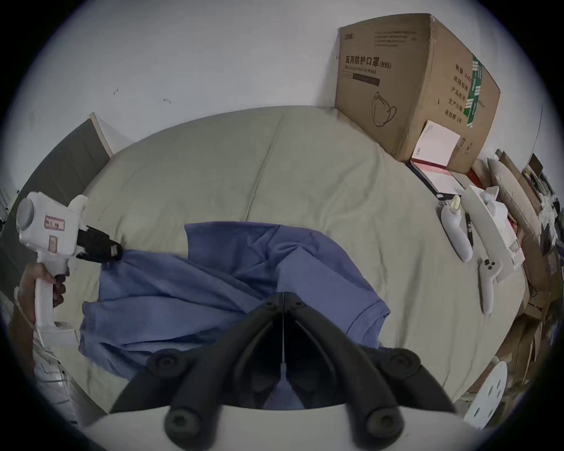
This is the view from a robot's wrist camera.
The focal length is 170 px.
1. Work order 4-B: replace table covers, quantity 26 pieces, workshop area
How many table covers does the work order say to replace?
The work order says to replace 26 pieces.
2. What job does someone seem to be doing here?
Handling or folding a cloth
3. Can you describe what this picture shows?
A wide-angle view from above a black gripper shows a rumpled blue-grey cloth on a pale covered table, with a cardboard box at the back and a hand holding a white handheld device on the left.
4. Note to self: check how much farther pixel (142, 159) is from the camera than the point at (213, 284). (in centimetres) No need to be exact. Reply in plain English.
The distance from the camera to pixel (142, 159) exceeds that to the point at (213, 284) by 30 cm.
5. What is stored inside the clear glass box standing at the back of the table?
The box at the back is brown cardboard, not clear glass, and its contents can't be seen.
